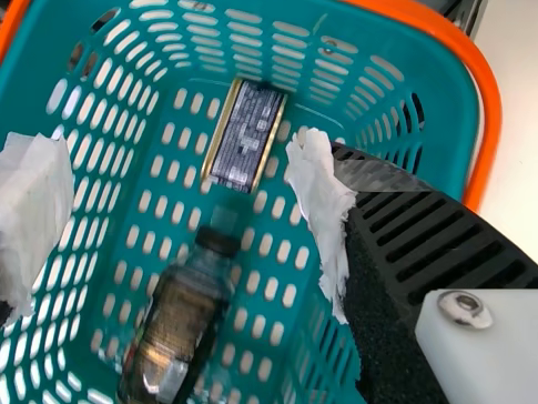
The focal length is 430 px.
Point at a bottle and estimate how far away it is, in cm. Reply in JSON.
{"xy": [170, 349], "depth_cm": 35.4}
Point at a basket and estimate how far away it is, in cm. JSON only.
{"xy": [125, 38], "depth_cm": 33.9}
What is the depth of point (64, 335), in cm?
40.8
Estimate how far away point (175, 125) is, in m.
0.445
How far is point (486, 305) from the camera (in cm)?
6.6
